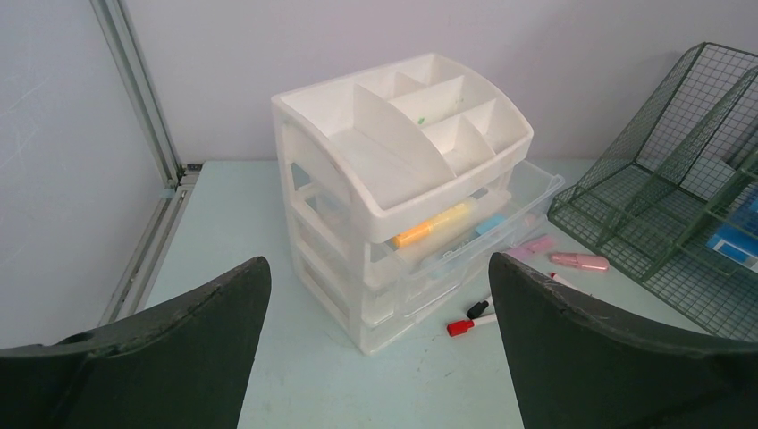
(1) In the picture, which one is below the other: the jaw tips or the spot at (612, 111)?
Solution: In the picture, the jaw tips are below the spot at (612, 111).
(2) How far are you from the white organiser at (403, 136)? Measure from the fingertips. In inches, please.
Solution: 10.2 inches from the fingertips.
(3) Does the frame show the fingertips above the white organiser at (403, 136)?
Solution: No.
